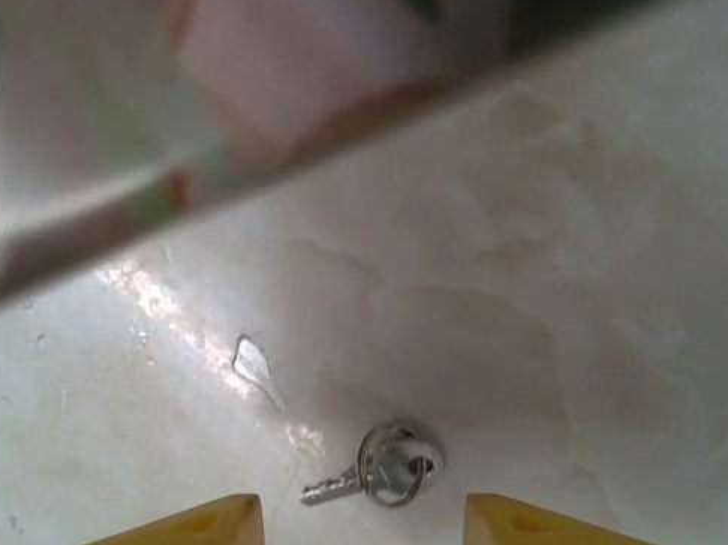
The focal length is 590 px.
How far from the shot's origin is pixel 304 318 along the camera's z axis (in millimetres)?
111

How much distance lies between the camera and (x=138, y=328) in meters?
0.115

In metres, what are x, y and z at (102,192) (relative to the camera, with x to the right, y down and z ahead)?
(-0.049, -0.015, 0.110)

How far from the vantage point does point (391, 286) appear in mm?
108

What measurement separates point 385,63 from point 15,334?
90 millimetres

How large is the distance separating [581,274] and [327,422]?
0.182ft

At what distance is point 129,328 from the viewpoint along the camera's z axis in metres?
0.115

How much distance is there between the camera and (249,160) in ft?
0.347

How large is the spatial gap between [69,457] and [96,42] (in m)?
0.084

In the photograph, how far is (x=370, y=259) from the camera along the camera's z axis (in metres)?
0.108

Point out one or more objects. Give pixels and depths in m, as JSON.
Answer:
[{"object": "key", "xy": [376, 472], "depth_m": 0.116}]

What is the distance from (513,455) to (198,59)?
0.093 meters

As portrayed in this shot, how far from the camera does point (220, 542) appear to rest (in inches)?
2.82

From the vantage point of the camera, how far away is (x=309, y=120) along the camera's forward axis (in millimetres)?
103

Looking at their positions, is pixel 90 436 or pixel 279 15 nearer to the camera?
pixel 279 15

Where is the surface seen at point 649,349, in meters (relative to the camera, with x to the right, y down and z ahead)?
(0.052, 0.014, 0.106)
